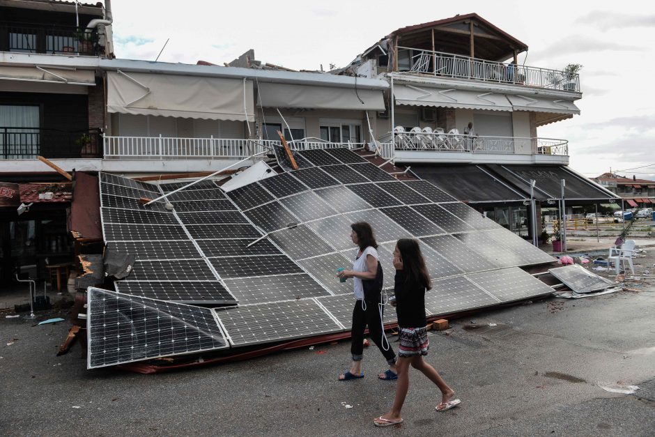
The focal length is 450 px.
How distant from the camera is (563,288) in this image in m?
9.50

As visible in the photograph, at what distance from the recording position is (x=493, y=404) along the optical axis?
4.51 metres

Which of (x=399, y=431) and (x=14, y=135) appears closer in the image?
(x=399, y=431)

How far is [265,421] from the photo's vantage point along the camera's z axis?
4.28m

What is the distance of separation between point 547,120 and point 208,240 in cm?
2179

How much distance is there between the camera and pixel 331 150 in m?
13.9

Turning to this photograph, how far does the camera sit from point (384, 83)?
18.3 m

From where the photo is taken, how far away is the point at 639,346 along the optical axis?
6.11 m

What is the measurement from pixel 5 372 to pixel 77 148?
11016mm

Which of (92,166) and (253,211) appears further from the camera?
(92,166)

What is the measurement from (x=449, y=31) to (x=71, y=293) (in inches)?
761

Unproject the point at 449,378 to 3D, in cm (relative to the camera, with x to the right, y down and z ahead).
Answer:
(143, 187, 526)

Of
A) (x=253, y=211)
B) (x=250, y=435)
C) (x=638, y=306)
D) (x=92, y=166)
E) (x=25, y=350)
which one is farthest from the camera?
(x=92, y=166)

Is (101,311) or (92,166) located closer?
(101,311)

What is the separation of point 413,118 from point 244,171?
11.3 metres

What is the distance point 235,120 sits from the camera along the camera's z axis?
1650 cm

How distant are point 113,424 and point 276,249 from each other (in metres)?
5.26

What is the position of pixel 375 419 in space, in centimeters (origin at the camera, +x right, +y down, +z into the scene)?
(45, 185, 414)

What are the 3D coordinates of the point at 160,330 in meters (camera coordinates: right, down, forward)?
(-2.11, 1.42, 5.71)

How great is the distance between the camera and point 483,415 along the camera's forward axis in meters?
4.27

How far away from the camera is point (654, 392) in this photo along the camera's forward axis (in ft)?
15.0

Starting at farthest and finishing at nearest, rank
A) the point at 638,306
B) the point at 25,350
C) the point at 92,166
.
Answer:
the point at 92,166 > the point at 638,306 > the point at 25,350

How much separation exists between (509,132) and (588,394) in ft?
67.0
